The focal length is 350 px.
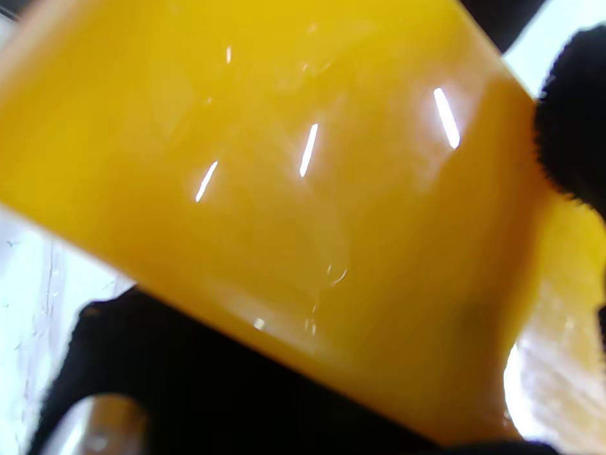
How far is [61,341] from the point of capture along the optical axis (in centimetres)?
38.3

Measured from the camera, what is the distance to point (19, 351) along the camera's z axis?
0.321m

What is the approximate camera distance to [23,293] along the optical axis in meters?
0.280

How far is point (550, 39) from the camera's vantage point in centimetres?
61.1

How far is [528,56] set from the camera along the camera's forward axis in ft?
2.005

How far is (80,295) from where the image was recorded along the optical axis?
0.362 meters

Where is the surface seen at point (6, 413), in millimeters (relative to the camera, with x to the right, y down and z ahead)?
(-318, 199, 365)

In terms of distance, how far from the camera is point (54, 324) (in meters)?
0.349

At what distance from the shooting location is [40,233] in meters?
0.260

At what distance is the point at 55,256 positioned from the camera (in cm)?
29.0
